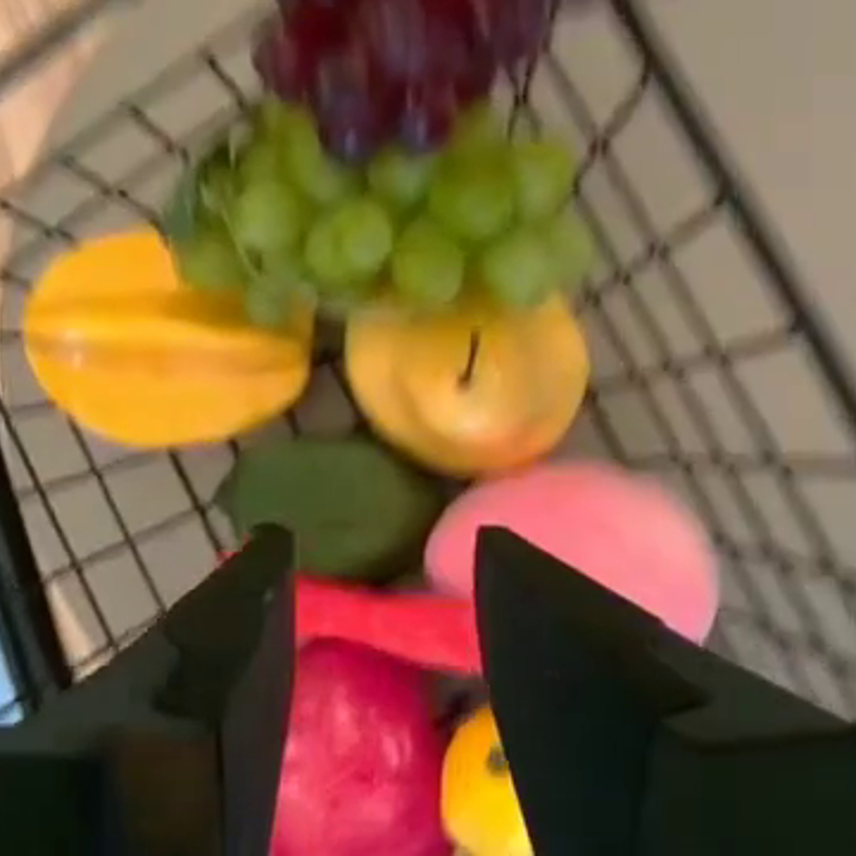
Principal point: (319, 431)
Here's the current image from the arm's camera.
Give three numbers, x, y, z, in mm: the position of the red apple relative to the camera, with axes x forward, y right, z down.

(207, 11, 89)

